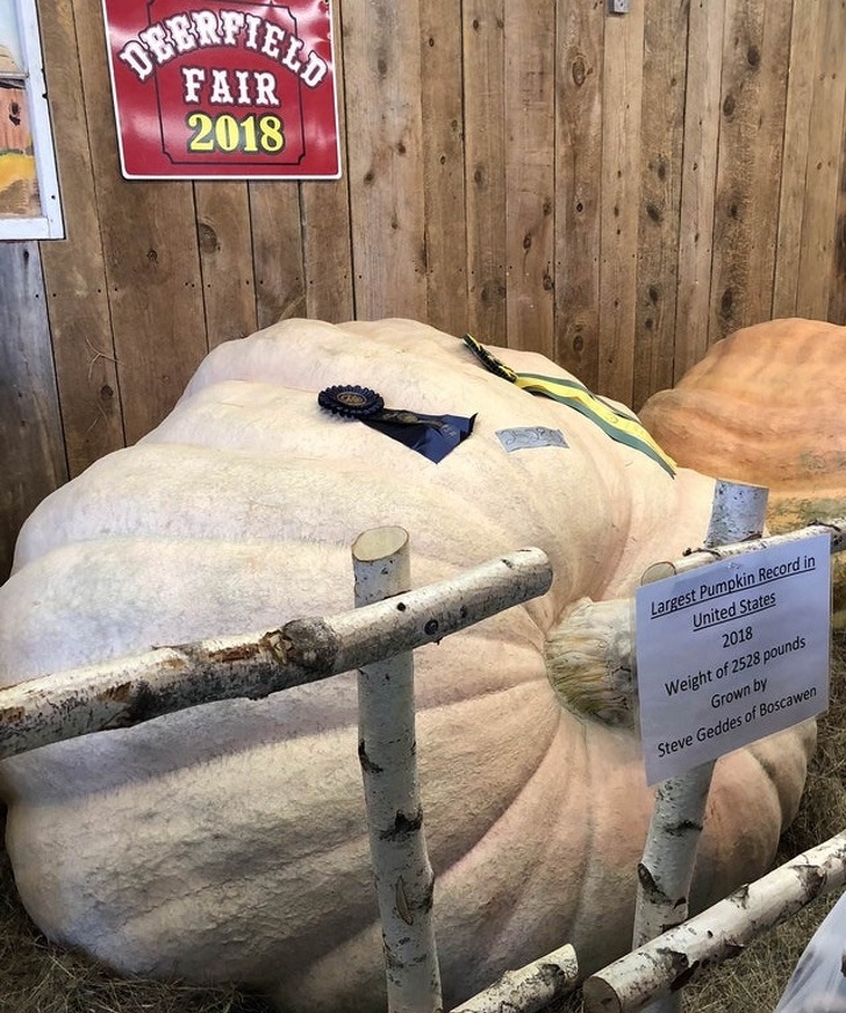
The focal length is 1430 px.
What distance is the green and yellow ribbon located at [580, 404] from the camera at? approximately 262 centimeters
Between the green and yellow ribbon located at [580, 404] and the pumpkin stem located at [595, 661], how far is it? approximately 63 centimeters
